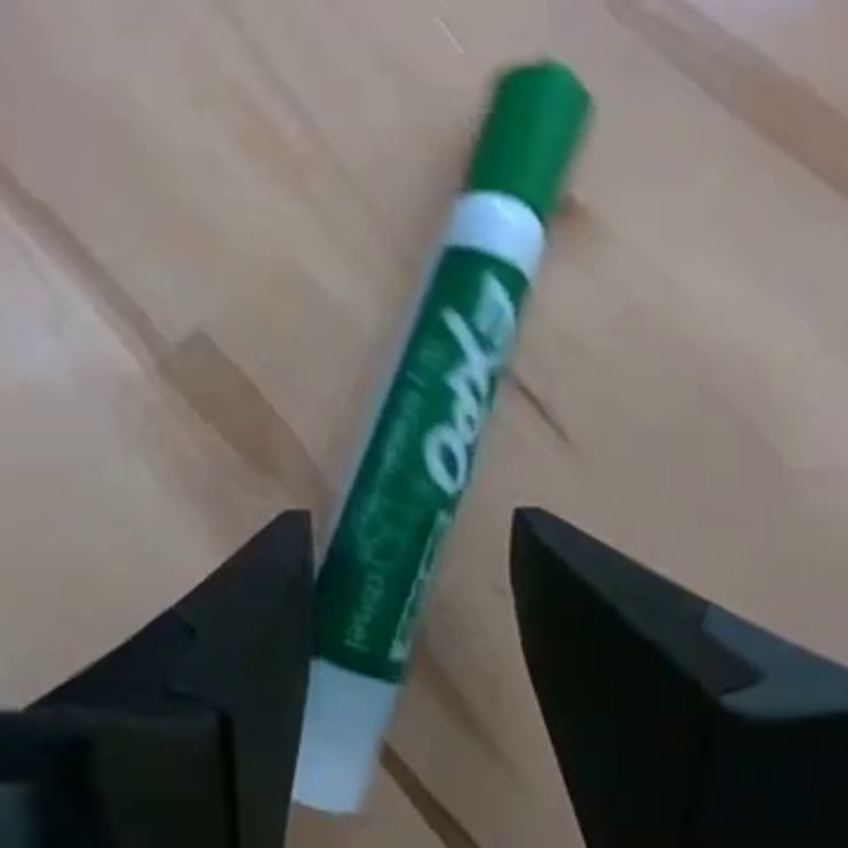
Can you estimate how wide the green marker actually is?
1.6 centimetres
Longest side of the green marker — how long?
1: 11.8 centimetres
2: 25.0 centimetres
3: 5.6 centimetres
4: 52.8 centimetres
1
